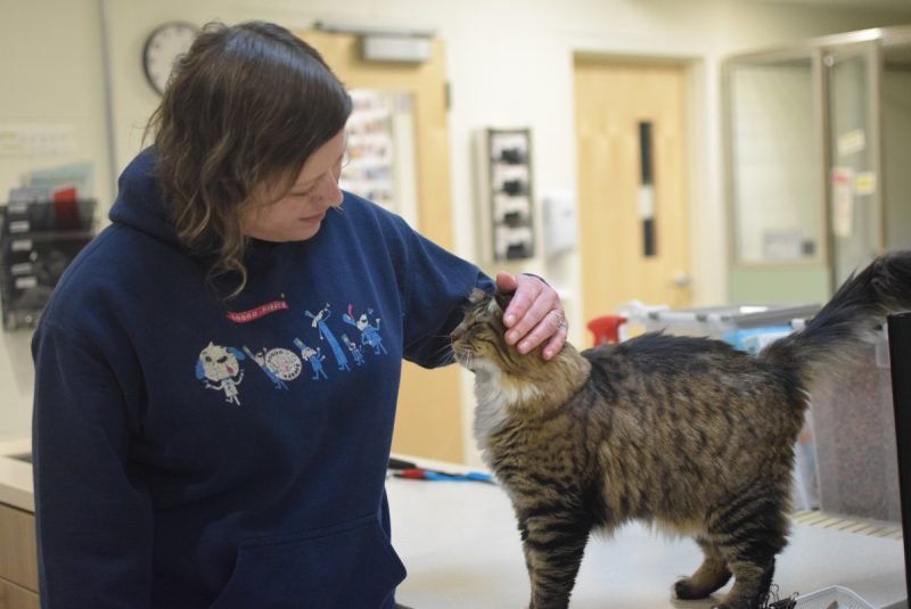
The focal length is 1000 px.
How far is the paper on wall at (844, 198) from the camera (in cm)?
529.3
